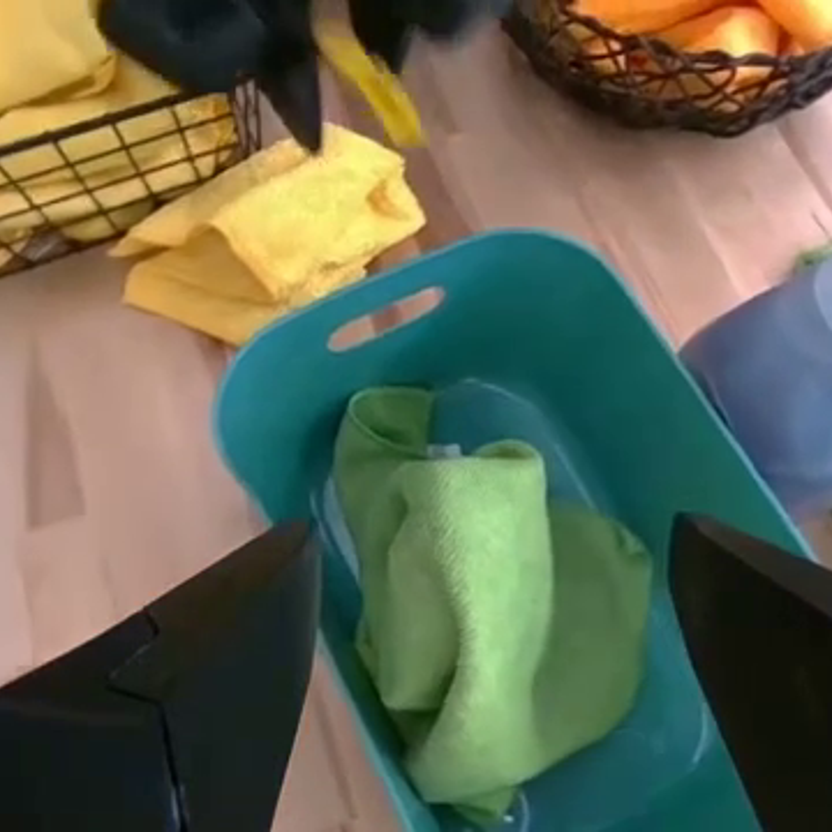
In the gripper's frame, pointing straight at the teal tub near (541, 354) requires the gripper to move down.
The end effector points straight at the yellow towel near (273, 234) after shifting 96 millimetres to the left and 8 millimetres up.
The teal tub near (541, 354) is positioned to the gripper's right.
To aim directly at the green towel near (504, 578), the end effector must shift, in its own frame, down.
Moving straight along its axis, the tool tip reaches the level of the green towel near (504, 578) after 148 millimetres.
